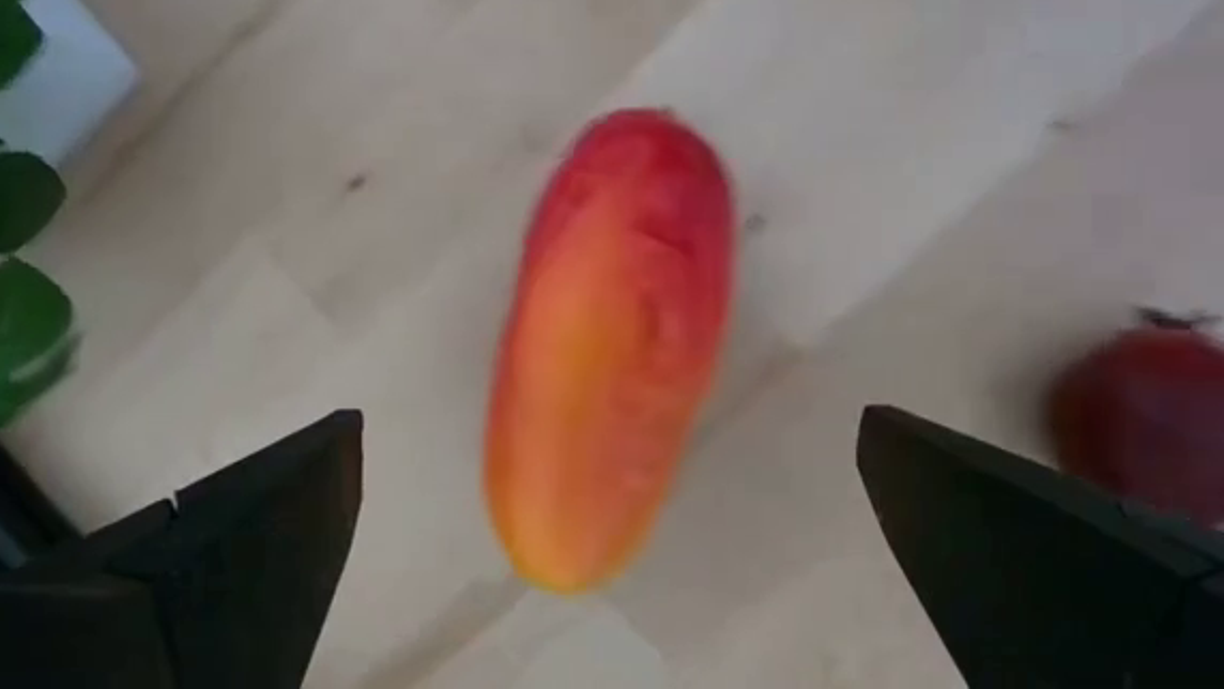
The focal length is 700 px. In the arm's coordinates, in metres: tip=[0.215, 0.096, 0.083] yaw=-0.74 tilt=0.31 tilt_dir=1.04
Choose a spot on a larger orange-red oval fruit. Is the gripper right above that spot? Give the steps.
Larger orange-red oval fruit: at (608, 354)
Going straight down, the gripper lands at: (605, 389)
Gap right in the image ~ 0.001 m
Gap up in the image ~ 0.008 m
Image right, in the arm's axes = (cos(yaw), sin(yaw)) = (cos(-0.74), sin(-0.74)) = (0.738, -0.674)
Image up, in the arm's axes = (-sin(yaw), cos(yaw)) = (0.674, 0.738)
Move = gap right * image right + gap up * image up = 0.001 * (0.738, -0.674) + 0.008 * (0.674, 0.738) = (0.006, 0.005) m
Target = tip + move = (0.215, 0.096) + (0.006, 0.005) = (0.221, 0.101) m
Length of the move = sqrt(0.006**2 + 0.005**2) = 0.008 m
Lined up (within 0.02 m)? 0.008 < 0.02, so yes
